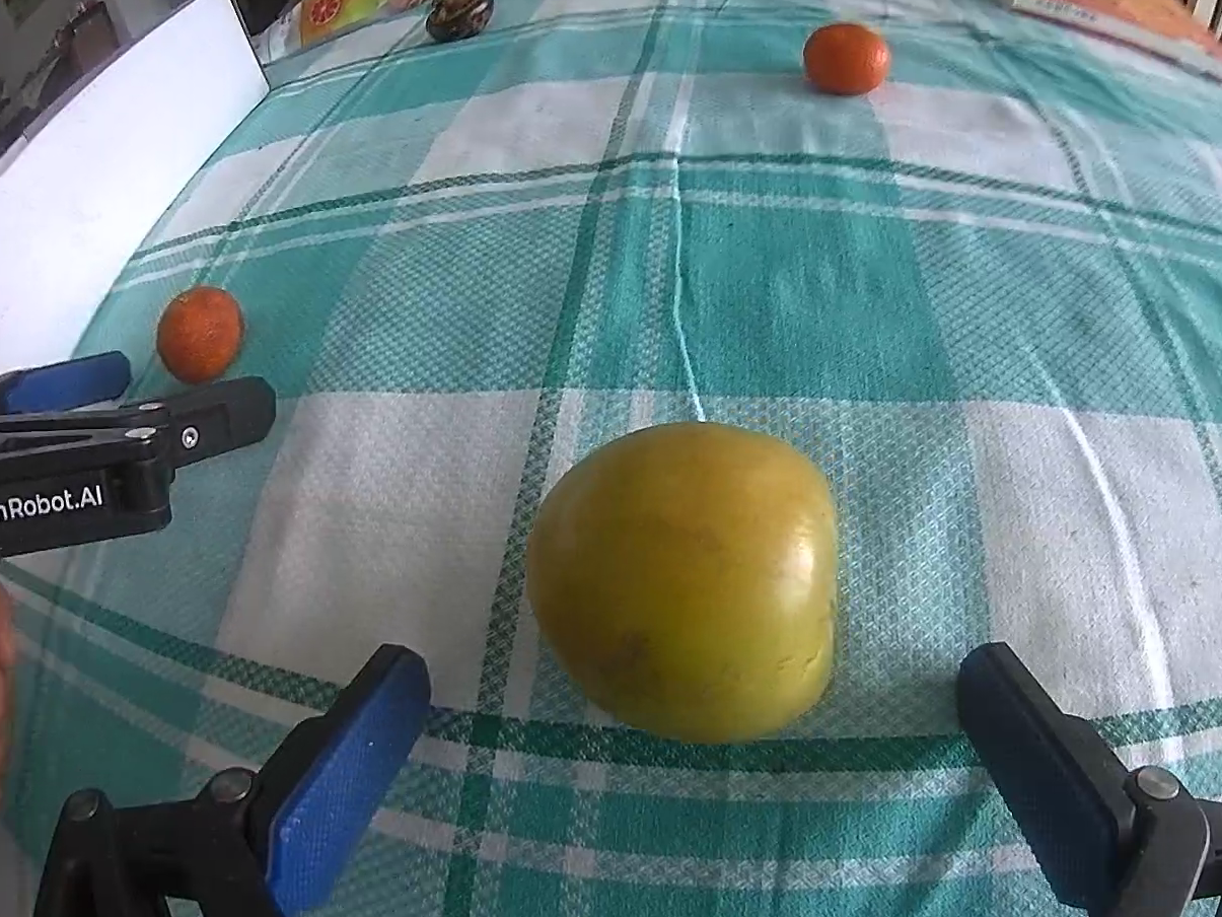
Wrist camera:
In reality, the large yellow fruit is 4.5 cm wide.
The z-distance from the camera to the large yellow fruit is 7.8 cm.
